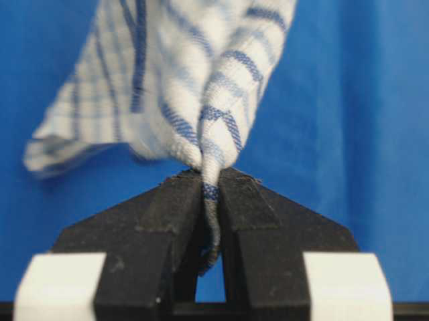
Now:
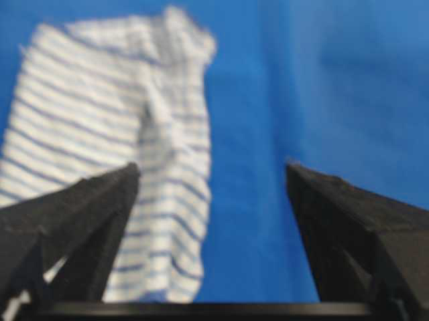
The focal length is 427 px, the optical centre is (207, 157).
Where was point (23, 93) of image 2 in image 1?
out of view
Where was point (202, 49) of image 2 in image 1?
out of view
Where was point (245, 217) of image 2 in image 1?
[302, 171]
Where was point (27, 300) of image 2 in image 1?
on the gripper
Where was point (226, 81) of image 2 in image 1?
out of view
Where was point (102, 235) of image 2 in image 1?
on the gripper
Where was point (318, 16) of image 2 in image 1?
out of view
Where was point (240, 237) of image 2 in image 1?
[293, 196]
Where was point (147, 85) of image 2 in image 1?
out of view
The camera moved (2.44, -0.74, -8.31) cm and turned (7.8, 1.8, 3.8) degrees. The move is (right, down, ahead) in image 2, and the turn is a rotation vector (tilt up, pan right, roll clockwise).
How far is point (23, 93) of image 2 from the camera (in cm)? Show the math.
In image 1: out of view, so can't triangulate
Estimated depth: about 40.0 cm
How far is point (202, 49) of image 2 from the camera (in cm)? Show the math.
In image 1: out of view, so can't triangulate
Estimated depth: about 43.0 cm
